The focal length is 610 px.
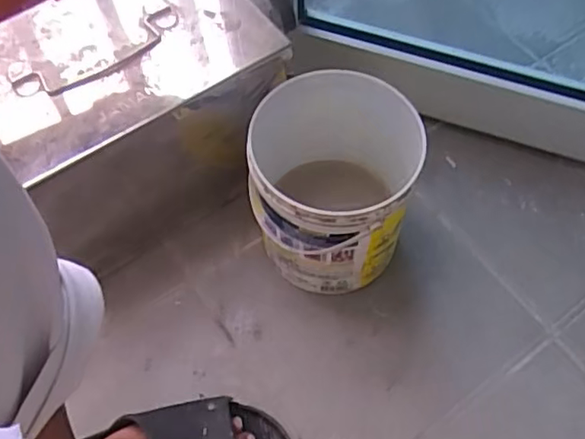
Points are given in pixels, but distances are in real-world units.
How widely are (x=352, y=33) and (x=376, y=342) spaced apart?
38.1 centimetres

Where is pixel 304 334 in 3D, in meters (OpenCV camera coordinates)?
(0.014, 0.128, 0.689)

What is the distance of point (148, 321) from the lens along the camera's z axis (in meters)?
0.697

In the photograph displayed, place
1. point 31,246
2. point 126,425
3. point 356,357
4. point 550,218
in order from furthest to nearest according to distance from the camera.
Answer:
point 550,218 > point 356,357 > point 126,425 > point 31,246

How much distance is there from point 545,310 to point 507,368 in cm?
8.7

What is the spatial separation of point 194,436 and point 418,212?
13.80 inches

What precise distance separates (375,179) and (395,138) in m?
0.077

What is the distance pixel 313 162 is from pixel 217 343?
24.4 centimetres

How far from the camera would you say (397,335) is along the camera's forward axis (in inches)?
26.98

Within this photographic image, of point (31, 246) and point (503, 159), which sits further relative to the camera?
point (503, 159)

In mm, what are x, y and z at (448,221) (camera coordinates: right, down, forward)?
(188, 3, 735)

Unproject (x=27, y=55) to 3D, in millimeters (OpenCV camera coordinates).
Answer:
(-265, -164, 604)

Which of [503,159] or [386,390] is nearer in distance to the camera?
[386,390]

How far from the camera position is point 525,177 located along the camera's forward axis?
2.543ft

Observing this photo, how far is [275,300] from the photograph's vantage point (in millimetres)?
707

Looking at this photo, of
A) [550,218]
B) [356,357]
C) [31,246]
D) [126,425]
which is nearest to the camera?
[31,246]

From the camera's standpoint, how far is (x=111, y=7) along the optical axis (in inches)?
25.37

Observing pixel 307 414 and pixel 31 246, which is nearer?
pixel 31 246

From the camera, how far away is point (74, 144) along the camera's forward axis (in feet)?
1.804

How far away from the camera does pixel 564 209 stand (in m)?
0.755

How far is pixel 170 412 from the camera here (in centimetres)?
62.3

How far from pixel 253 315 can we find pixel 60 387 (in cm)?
32.0

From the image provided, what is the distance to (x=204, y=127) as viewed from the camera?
65.8 centimetres
